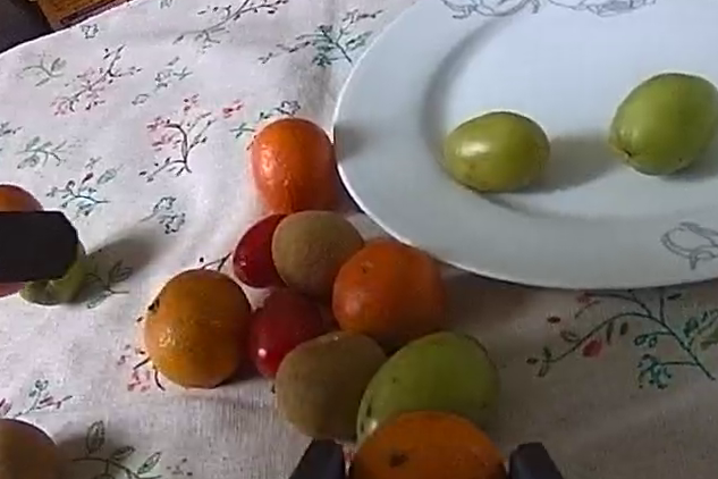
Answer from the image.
which direction does the green fruit seen at (669, 116) have to move sideways to be centered in the pic? Answer in JSON.

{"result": "left"}

Reply with right or left: which side of the green mango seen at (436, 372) is the green fruit seen at (669, 116) on in the image? Answer in JSON.

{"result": "right"}

Which way does the brown kiwi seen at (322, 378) have to go in the picture to reach the green fruit seen at (669, 116)? Up or down? Answer in JSON.

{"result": "up"}

Can you confirm whether the green fruit seen at (669, 116) is narrower than 0.058 m? Answer in JSON.

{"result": true}

